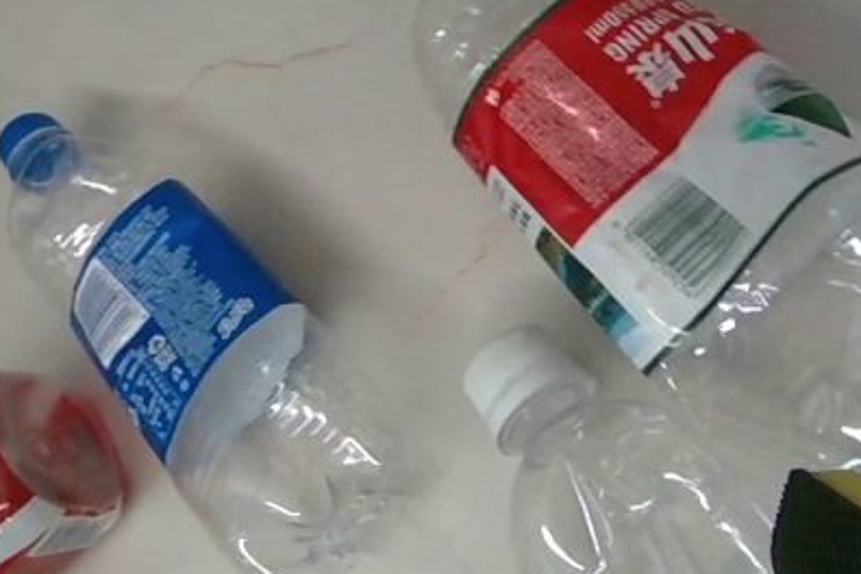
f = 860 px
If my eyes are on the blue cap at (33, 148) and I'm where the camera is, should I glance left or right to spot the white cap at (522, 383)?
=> right
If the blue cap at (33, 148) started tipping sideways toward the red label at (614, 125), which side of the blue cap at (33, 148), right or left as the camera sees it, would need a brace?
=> right
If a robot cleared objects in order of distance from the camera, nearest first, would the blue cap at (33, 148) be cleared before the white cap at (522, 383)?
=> no
